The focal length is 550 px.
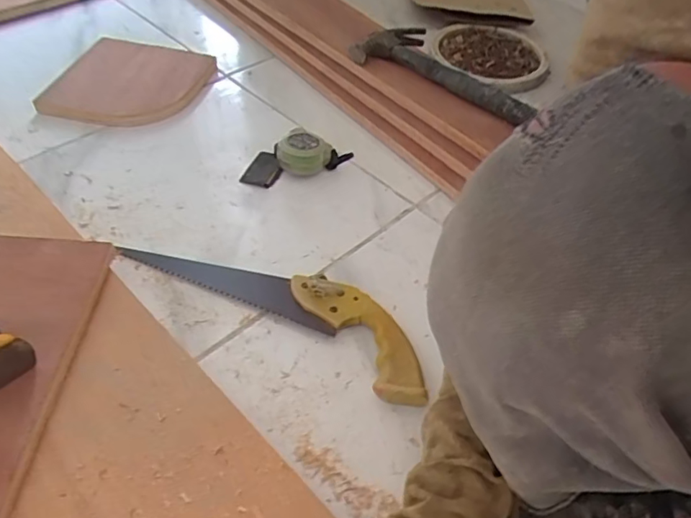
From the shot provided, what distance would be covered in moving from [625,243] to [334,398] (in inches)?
17.02

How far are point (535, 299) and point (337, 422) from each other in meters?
0.396

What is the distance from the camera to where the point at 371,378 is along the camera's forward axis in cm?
55.7

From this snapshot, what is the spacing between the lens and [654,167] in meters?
0.141

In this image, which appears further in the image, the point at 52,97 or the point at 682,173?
the point at 52,97

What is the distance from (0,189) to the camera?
66.6cm

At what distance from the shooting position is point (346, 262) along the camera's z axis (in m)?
0.653

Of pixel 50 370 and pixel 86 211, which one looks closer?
pixel 50 370

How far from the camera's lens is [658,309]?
13.4 cm

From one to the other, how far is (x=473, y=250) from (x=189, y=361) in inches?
16.43

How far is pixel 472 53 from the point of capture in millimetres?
948

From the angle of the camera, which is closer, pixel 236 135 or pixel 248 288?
pixel 248 288

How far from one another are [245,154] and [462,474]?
0.550 meters

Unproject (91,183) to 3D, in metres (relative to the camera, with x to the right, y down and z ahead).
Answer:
(-0.326, -0.097, 0.708)

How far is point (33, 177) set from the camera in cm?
69.7

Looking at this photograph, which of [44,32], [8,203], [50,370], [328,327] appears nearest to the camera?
[50,370]

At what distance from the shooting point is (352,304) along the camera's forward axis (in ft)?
1.951

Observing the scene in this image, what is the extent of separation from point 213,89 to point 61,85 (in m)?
0.211

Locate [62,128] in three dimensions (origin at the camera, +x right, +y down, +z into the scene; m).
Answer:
(-0.397, -0.184, 0.774)

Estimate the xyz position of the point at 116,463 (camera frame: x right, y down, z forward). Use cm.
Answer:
(-19.3, 17.3, 46.6)

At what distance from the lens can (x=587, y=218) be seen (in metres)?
0.148

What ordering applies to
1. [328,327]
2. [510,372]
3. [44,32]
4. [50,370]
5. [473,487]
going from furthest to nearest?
[44,32] > [328,327] > [50,370] > [473,487] > [510,372]

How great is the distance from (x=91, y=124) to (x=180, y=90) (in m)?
0.139
